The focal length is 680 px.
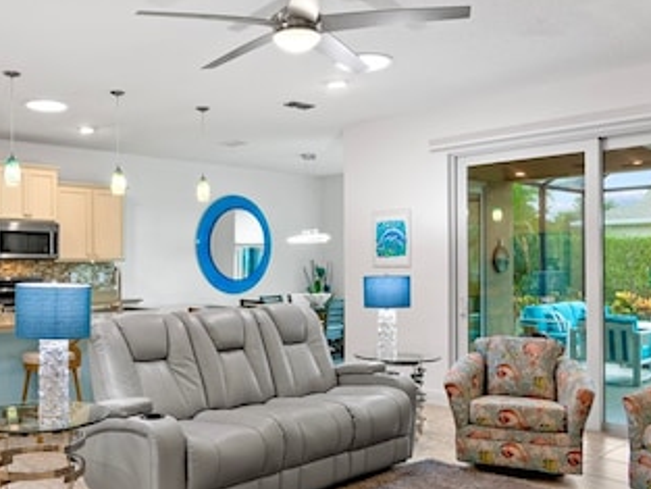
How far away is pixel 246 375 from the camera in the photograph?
4028 mm

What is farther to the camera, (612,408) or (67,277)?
(67,277)

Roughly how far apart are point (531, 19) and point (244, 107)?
2620 mm

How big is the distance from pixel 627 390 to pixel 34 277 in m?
5.75

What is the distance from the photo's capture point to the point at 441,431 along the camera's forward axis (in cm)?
545

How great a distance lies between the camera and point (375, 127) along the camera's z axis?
673 cm

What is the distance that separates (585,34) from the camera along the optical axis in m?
4.49

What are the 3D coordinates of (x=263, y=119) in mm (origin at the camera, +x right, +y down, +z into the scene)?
(-626, -1200, 6533)

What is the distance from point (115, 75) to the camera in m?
4.81

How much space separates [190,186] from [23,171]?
8.48ft

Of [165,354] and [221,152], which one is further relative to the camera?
[221,152]

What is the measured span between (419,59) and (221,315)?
2.21 m

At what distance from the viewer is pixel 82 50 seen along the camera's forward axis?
4.21m

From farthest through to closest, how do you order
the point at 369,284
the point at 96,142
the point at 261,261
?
1. the point at 261,261
2. the point at 96,142
3. the point at 369,284

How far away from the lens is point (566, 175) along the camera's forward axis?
19.1 ft

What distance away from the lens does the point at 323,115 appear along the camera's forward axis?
6423mm

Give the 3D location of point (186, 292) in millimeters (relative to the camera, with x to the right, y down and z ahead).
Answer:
(-1887, 642, 8904)

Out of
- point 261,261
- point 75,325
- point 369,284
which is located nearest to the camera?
point 75,325

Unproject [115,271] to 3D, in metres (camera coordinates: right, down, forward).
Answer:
(-2.58, 0.33, 7.98)

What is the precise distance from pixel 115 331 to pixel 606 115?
3.89 m

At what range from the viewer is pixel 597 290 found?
18.2 feet

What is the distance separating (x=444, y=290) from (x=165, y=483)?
3.74m

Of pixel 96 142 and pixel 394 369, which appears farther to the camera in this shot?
pixel 96 142
